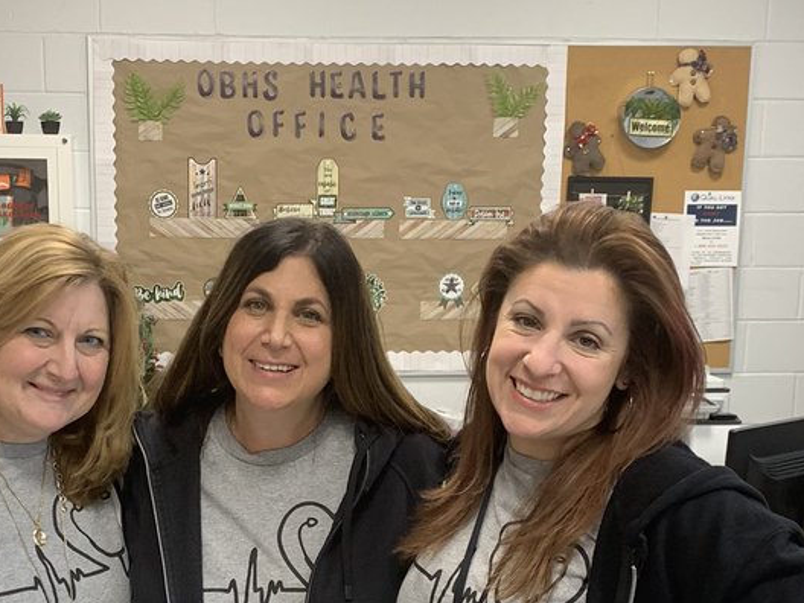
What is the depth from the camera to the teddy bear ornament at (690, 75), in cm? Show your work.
Edges: (687, 47), (687, 109)
Physical size across the view ≈ 22.8 cm
Size in pixels = 109 - 47 = 62 px
Focal length ≈ 1200 px
Distance from the camera = focal length * physical size / size in pixels = 1200 * 22.8 / 62 = 441.3 cm
